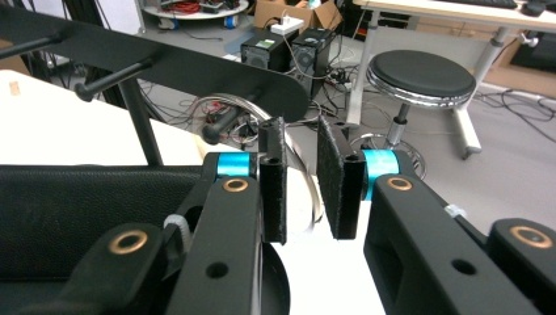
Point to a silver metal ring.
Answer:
(314, 197)

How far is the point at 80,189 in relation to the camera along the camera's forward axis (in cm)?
21.9

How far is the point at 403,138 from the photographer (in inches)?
58.63

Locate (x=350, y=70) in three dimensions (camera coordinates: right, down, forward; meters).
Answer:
(0.486, -0.578, 1.897)

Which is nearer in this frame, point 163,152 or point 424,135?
point 163,152

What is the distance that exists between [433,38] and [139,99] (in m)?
1.558

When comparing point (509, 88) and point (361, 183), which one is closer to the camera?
point (361, 183)

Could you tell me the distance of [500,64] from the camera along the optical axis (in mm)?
1925

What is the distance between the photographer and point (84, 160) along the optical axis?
351 millimetres

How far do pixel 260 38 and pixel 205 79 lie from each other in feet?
4.748

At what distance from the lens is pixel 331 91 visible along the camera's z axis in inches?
71.57

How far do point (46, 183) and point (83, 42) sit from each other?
120 mm

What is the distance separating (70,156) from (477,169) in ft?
5.093

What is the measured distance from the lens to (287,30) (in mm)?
1525

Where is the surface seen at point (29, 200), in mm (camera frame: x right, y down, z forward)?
(-194, 34, 221)

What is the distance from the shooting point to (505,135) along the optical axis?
1552 millimetres

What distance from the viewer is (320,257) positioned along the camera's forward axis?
0.269 meters

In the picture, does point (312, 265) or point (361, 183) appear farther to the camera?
point (312, 265)
